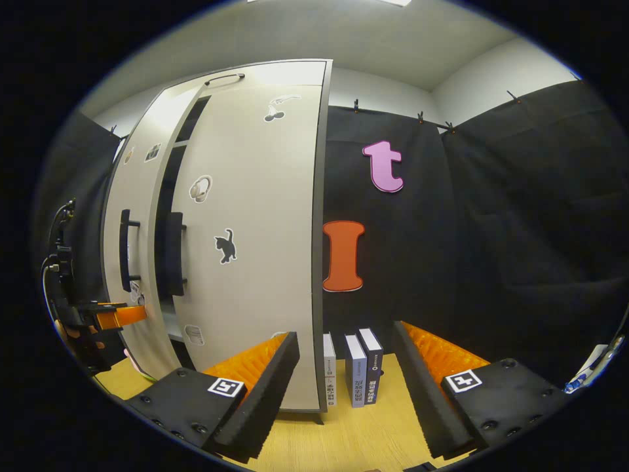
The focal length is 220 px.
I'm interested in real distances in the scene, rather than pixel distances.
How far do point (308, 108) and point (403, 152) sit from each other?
34.05 inches

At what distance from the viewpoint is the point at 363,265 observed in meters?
1.010

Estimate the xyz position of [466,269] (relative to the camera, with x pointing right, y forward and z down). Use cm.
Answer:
(83.0, 91.7, 20.9)

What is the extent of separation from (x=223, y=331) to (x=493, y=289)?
1116 millimetres

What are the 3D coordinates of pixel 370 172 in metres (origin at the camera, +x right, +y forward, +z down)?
(0.295, 1.057, -0.391)

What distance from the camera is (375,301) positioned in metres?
0.989

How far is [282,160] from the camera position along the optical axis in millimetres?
420

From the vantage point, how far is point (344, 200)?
104.1cm

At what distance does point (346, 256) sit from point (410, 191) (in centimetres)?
53.7

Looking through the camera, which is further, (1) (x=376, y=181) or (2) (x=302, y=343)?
(1) (x=376, y=181)

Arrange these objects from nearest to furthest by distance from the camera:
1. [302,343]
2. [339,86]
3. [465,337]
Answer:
[302,343] < [465,337] < [339,86]

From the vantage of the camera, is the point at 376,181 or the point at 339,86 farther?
the point at 339,86

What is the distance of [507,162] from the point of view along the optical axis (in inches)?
24.99

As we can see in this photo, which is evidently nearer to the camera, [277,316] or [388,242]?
[277,316]

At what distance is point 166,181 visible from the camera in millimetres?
469

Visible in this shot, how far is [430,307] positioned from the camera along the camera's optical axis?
967 millimetres

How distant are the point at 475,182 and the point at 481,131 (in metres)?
0.376

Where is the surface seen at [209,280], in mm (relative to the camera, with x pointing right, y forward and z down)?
(-226, 398, 103)

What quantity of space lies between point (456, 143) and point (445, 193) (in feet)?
1.424

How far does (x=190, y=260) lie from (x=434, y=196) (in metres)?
1.184

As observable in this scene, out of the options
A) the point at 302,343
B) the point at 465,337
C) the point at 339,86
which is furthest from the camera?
the point at 339,86

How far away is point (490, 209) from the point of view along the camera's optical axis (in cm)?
78.1

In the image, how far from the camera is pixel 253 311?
395 mm
